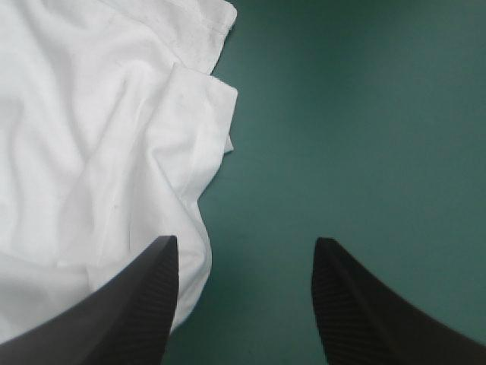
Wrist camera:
side-to-side offset of the T-shirt at x=115, y=113 from fingertips
Use centimeters. Return JSON. Count right as positive.
Answer: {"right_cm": -9.3}
Teleop check — nudging the hand 30 centimeters forward, would it still be short of the T-shirt at x=115, y=113? Return JSON.
Answer: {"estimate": false}
In the camera on the hand, the T-shirt at x=115, y=113 is how much up or down from the gripper center line? Use centimeters. Return JSON. Use signs: + is down.
Answer: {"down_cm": -1.2}
